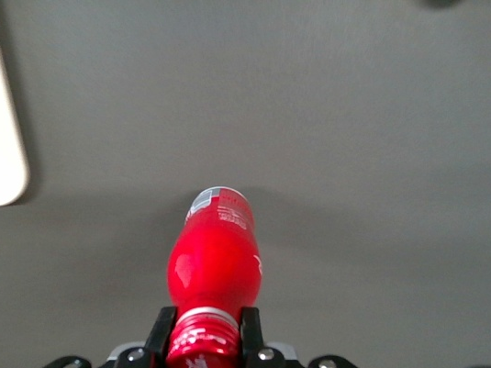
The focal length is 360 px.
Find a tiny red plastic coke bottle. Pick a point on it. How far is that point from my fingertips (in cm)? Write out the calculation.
Where the fingertips would meet: at (204, 327), depth ~ 15.5 cm
Tiny red plastic coke bottle: at (214, 264), depth ~ 15.5 cm
Forward = object depth - fingertip depth = 15.5 - 15.5 = 0.0 cm
Right of the fingertips ~ 0.4 cm
Down from the fingertips ~ -2.8 cm
Straight-line distance = sqrt(forward**2 + right**2 + down**2) = sqrt(0.0**2 + 0.4**2 + (-2.8)**2) = 2.8 cm
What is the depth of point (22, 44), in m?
0.294
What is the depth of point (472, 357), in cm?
37.3
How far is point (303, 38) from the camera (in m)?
0.293
